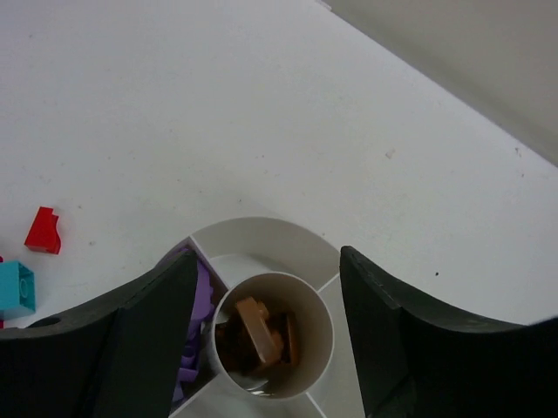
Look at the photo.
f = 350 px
The red block at (44, 239) lies ahead of the gripper tips, along the gripper axis, by 2.6 inches.
The off-center distance of the red block at (44, 239) from the gripper centerline is 6.7 inches to the left.
